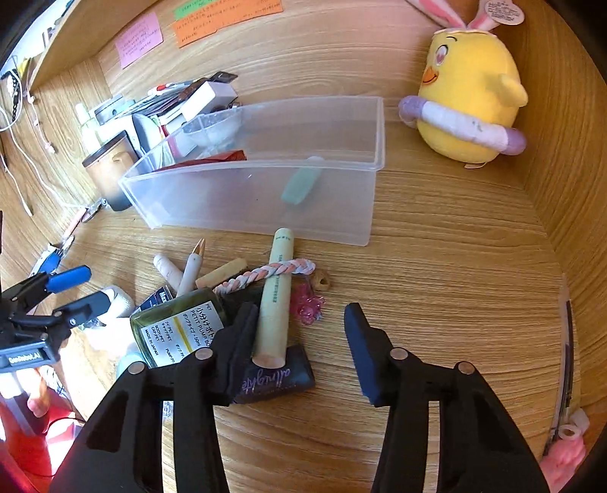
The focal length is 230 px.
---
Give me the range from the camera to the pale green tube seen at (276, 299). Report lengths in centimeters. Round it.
The camera is 12 cm from the pale green tube seen at (276, 299).

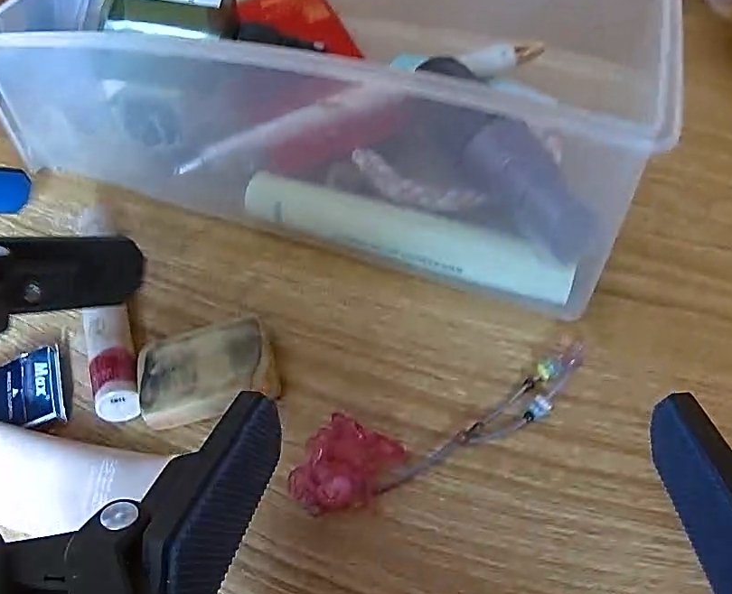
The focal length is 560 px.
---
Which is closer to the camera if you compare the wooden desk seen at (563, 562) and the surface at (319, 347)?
Pretty sure it's the wooden desk seen at (563, 562).

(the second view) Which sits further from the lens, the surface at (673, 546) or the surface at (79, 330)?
The surface at (79, 330) is further away.

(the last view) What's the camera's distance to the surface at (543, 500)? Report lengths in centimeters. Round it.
It's 13 cm away.

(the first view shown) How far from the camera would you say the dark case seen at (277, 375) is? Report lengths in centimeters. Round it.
Roughly 11 cm from the viewpoint.

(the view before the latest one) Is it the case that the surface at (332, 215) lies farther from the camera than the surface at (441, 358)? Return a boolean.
true

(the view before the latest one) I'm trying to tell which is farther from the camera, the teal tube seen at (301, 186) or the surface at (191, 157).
That would be the surface at (191, 157).

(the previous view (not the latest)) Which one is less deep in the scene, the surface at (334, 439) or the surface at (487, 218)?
Pretty sure it's the surface at (334, 439).

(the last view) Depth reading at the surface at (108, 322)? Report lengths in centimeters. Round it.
Looks like 16 cm.

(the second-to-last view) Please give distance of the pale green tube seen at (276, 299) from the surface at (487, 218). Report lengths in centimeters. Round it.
The distance is about 20 cm.

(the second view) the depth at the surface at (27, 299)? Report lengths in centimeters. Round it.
Estimated at 11 cm.

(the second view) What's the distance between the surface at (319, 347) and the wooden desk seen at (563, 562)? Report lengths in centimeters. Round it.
Straight line: 9 cm.

